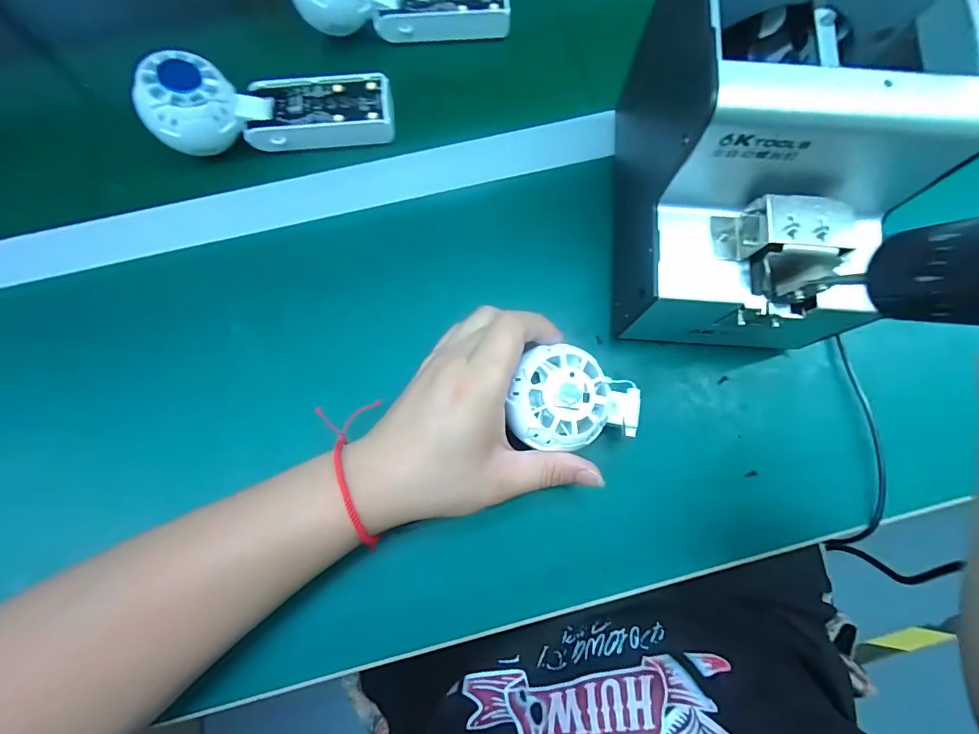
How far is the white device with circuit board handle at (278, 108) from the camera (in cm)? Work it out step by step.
Edges: (130, 96), (395, 128)
Actual size ≈ 19.6 cm
Size in the image = √((395 − 130)² + (128 − 96)²) = 267 px
Focal length ≈ 450 px
Distance = focal length × actual size ÷ size in the image = 450 × 19.6 ÷ 267 = 33.0 cm
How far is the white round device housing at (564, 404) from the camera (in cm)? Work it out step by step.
Edges: (506, 397), (640, 397)
Actual size ≈ 7.7 cm
Size in the image = 640 − 506 = 134 px
Distance = focal length × actual size ÷ size in the image = 450 × 7.7 ÷ 134 = 25.9 cm
